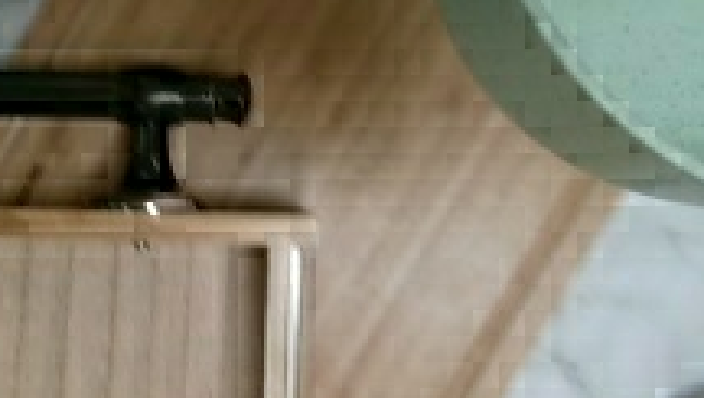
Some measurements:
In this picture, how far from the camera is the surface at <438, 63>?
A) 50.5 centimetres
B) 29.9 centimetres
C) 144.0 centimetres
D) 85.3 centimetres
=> A)
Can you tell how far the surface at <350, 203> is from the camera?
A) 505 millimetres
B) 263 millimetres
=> A)
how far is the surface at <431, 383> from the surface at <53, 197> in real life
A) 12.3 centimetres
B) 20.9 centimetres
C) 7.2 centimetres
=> B)
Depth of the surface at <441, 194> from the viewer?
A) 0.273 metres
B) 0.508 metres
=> B)
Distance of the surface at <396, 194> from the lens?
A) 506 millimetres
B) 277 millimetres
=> A)
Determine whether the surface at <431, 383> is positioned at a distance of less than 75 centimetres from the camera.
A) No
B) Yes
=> B)
